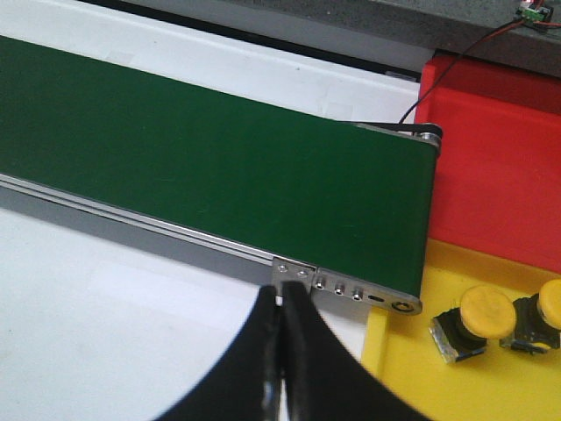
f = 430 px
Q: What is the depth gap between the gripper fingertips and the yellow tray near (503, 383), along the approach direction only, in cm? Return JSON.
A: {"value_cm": 17.8}
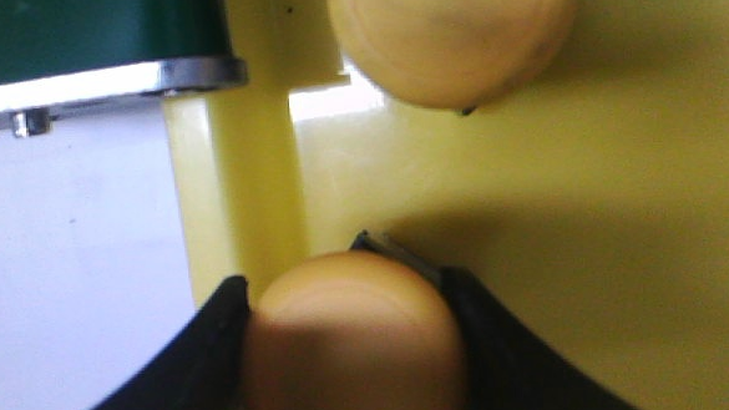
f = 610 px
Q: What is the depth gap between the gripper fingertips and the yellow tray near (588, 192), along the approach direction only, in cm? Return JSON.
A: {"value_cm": 5.5}
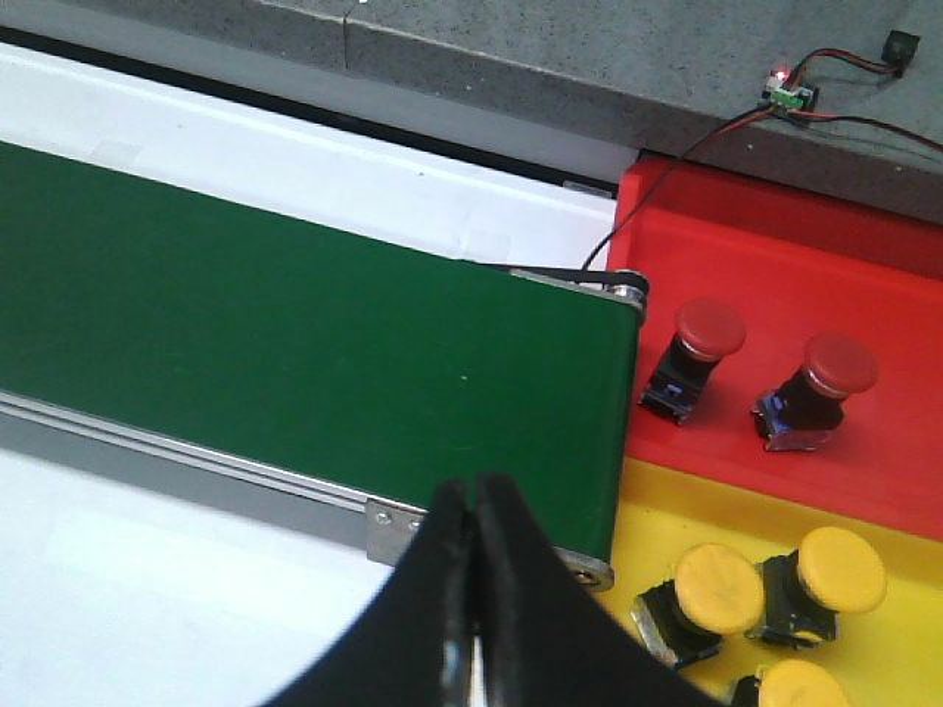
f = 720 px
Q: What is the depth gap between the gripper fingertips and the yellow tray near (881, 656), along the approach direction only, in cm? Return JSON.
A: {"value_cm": 19.4}
